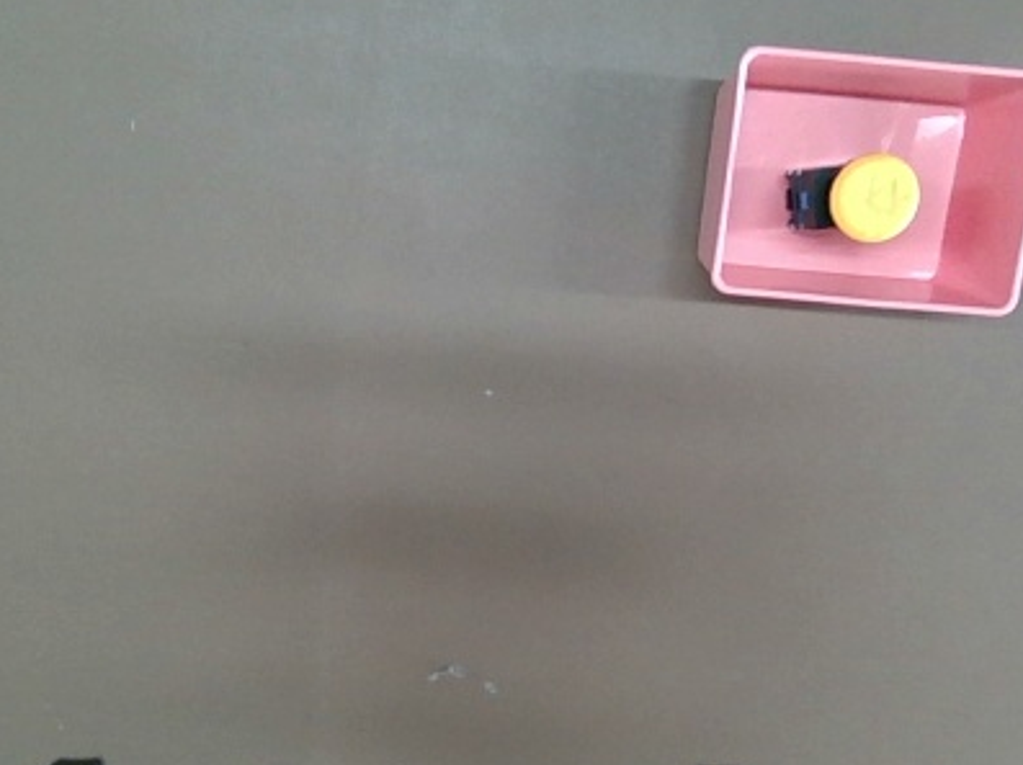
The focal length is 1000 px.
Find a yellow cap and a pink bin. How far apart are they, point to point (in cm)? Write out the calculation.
Yellow cap: at (877, 191), depth ≈ 43.9 cm
Pink bin: at (970, 127), depth ≈ 50.3 cm
Offset in the image plane ≈ 8.8 cm
Depth offset = 50.3 - 43.9 = 6.4 cm
Total distance = sqrt(offset in the image plane^2 + depth offset^2) = sqrt(8.8^2 + 6.4^2) = 10.9 cm
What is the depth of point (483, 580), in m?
0.571
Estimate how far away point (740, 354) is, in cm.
54.0
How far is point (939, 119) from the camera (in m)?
0.509
